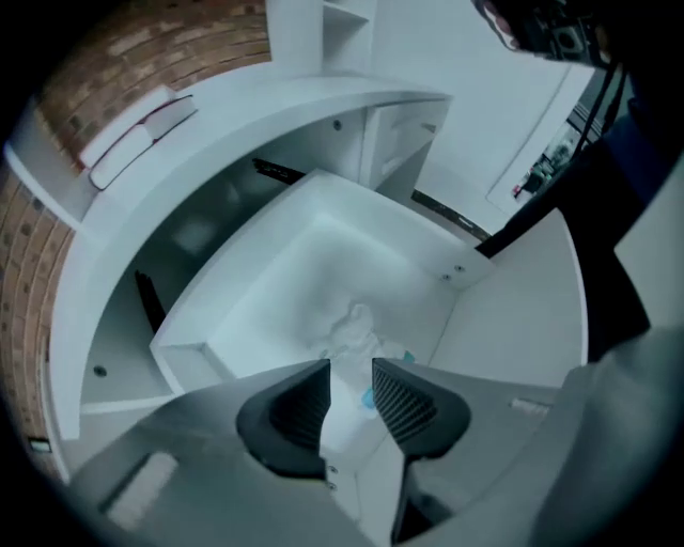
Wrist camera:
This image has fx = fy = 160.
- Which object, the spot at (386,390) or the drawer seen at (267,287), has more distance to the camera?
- The drawer seen at (267,287).
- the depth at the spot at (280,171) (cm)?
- About 32.1cm.
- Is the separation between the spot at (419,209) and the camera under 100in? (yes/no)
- Yes.
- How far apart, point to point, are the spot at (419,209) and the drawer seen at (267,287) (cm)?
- About 130.4cm.
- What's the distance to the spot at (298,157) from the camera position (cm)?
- About 26.2cm.
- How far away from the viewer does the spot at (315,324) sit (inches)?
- About 9.4in.
